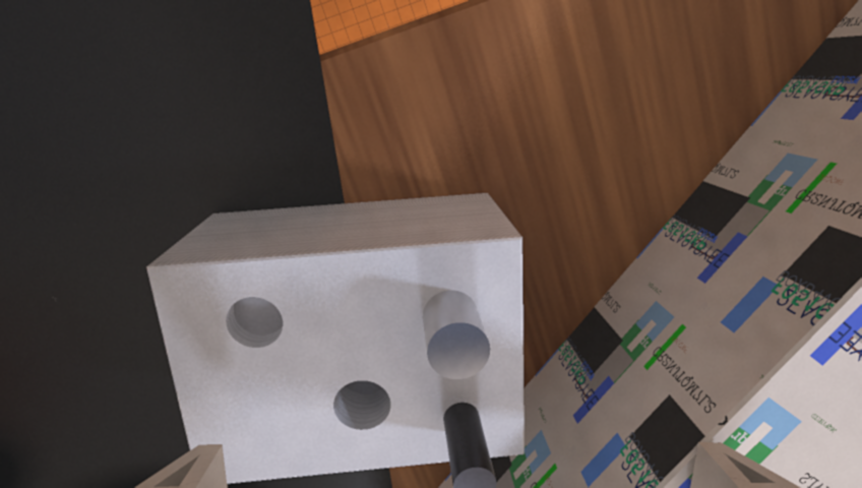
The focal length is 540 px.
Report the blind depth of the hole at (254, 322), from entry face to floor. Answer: about 0.6 cm
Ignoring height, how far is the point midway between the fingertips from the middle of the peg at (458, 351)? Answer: about 2.7 cm
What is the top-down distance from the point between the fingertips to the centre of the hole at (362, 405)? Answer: about 2.3 cm
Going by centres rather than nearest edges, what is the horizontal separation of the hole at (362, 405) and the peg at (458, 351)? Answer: about 3.2 cm
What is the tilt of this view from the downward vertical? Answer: about 18°
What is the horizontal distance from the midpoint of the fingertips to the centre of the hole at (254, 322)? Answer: about 5.4 cm
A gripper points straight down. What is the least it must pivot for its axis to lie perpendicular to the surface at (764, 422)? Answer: about 0°
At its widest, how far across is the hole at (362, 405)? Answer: about 1.4 cm
